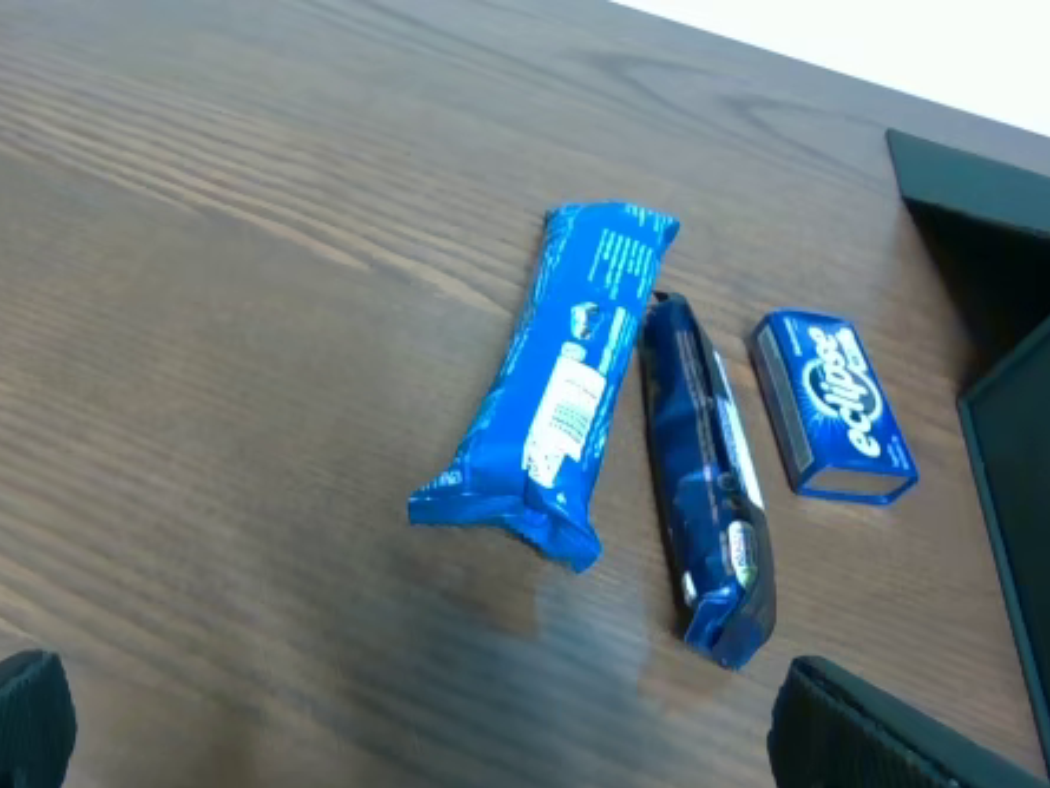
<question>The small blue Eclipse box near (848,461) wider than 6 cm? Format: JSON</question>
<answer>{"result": false}</answer>
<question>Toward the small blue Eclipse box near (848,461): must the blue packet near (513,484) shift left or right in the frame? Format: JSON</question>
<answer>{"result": "right"}</answer>
